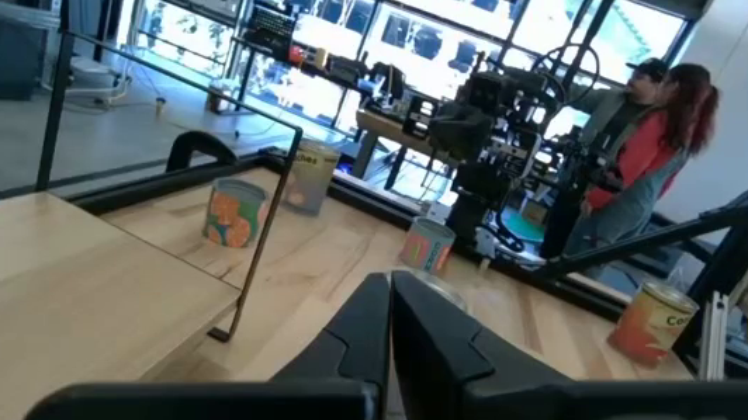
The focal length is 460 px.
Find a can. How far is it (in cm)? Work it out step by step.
Pixel: (661, 311)
Opposite edges: (629, 357), (674, 290)
Size in pixels = sqrt((674 - 629)**2 + (357 - 290)**2) = 81 px
True size ~ 10.6 cm
Distance from the camera = focal length * true size / size in pixels = 460 * 10.6 / 81 = 60.2 cm
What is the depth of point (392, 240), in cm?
69.5
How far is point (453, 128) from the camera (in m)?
0.540
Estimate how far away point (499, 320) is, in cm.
56.9
